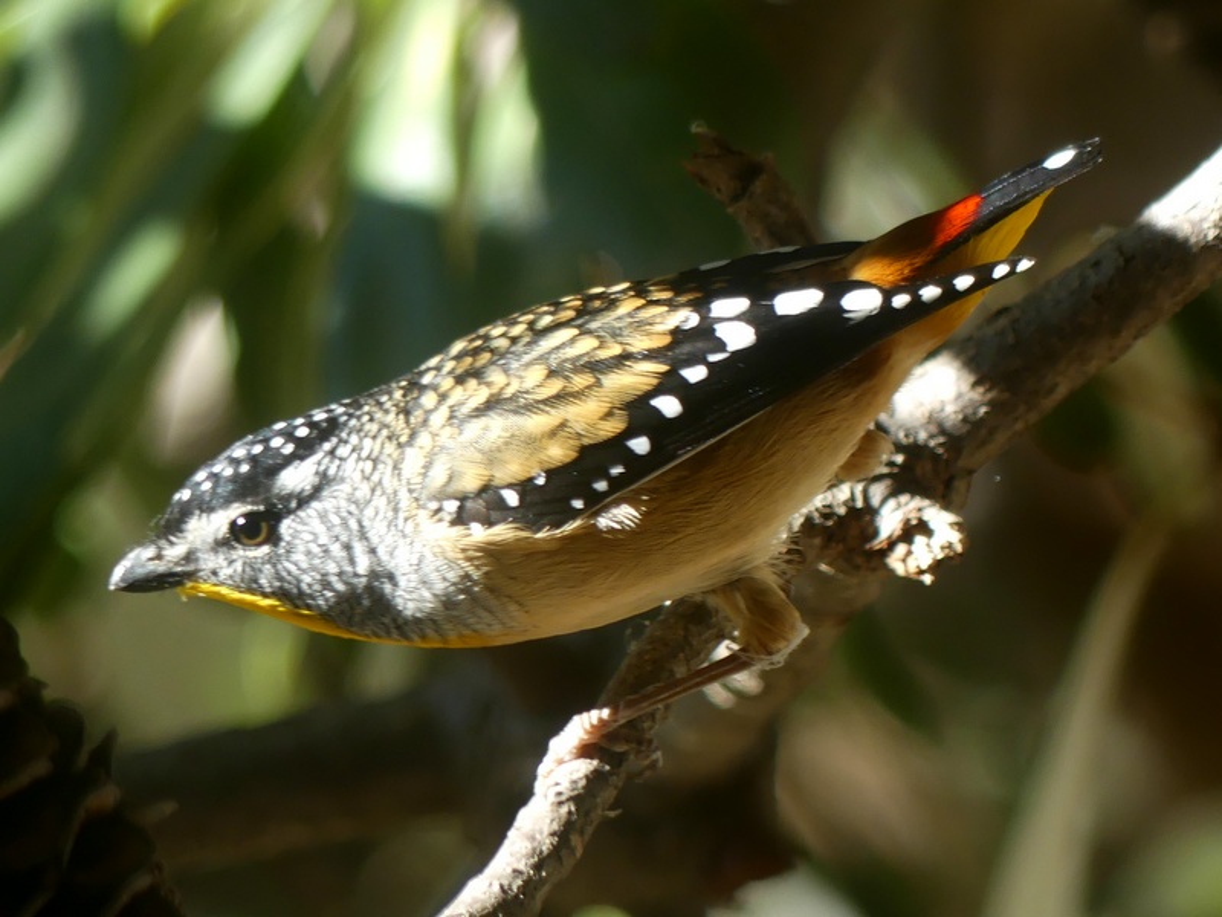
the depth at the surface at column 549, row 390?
16.6 centimetres

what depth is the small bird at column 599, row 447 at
16.2 centimetres

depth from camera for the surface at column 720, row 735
20.0 centimetres

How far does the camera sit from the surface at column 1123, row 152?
23.3 centimetres

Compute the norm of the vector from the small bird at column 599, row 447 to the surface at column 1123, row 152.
10.1 centimetres

